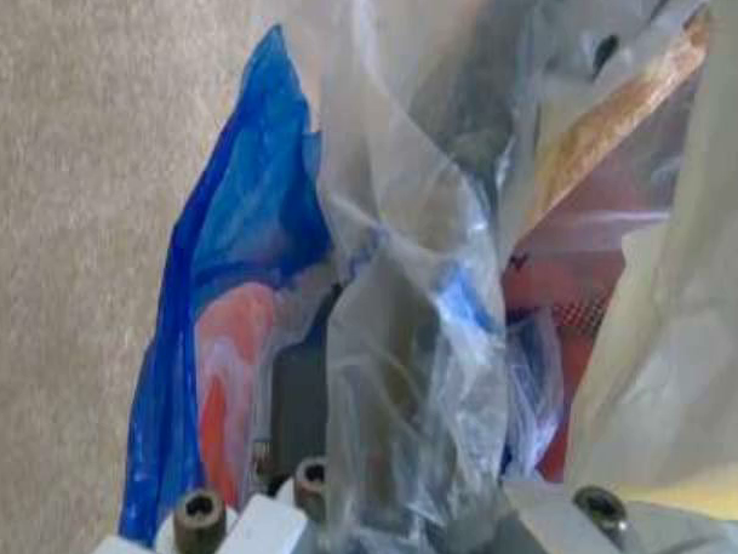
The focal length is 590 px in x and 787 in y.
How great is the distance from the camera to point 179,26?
1.826 feet

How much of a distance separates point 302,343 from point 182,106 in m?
0.454

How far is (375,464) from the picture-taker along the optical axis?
0.105 m

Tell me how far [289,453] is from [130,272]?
393 mm

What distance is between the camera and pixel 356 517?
0.345 ft

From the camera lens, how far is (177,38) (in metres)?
0.552

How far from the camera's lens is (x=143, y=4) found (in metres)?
0.532

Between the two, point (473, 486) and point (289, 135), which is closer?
point (473, 486)

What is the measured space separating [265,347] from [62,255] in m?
0.362

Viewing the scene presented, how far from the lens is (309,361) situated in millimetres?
131

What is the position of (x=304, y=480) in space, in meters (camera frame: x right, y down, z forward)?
(-0.012, 0.028, 0.106)

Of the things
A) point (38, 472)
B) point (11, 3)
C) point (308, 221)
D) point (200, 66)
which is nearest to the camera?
point (308, 221)

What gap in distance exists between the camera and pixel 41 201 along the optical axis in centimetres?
42.9

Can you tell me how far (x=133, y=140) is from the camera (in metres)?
0.497

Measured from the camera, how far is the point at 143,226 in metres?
0.488

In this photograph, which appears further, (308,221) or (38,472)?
(38,472)

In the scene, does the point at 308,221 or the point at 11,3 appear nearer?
the point at 308,221

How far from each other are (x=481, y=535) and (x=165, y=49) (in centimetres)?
52.1

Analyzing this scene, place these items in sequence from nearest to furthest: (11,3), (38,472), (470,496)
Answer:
1. (470,496)
2. (38,472)
3. (11,3)

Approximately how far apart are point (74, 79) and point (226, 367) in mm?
412

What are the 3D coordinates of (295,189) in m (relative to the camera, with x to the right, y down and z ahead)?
(-0.019, -0.016, 0.148)

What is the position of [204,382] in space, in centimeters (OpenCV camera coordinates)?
(-4.0, 1.9, 14.0)

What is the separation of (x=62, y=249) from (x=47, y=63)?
0.115 meters
